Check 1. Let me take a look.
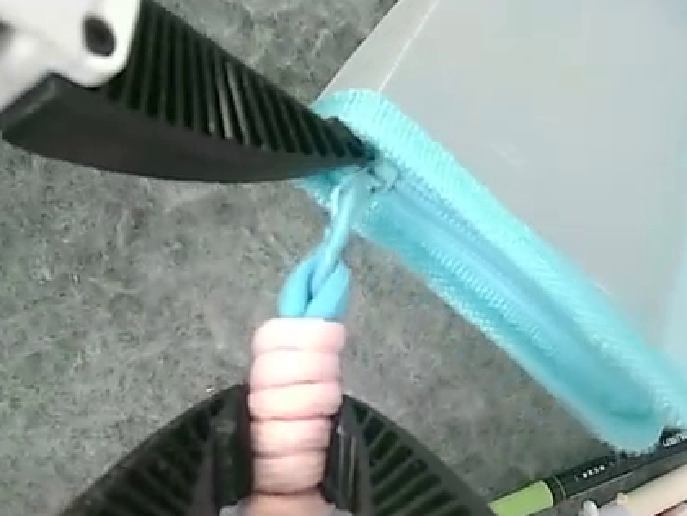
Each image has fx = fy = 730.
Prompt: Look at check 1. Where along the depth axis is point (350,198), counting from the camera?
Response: 6.7 inches.

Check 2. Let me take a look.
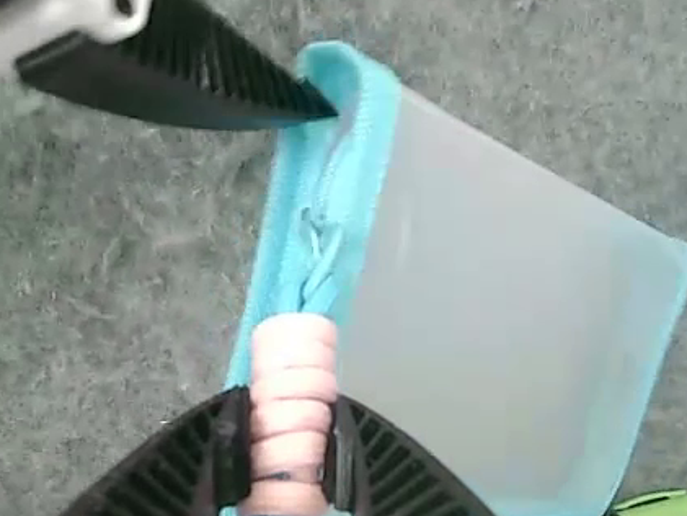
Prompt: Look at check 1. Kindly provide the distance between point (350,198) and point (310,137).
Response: 0.9 inches.

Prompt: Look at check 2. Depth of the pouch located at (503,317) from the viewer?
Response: 11.1 inches.

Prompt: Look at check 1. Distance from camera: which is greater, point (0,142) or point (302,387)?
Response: Point (0,142).

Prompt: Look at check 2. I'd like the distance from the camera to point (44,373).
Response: 10.6 inches.

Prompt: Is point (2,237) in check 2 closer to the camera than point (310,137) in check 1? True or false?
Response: False.

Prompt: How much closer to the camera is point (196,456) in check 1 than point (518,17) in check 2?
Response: 8.1 inches.

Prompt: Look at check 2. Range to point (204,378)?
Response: 11.1 inches.

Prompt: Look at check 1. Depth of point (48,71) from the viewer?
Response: 4.0 inches.

